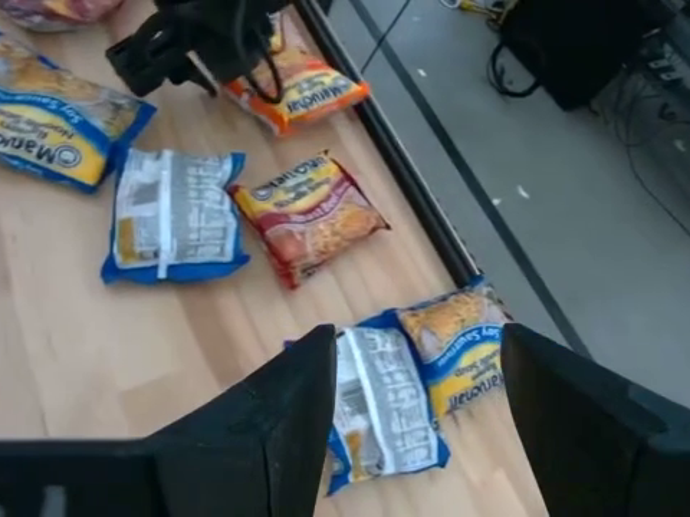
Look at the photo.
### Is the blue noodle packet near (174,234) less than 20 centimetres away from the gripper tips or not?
No

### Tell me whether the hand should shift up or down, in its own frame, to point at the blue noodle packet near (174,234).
Down

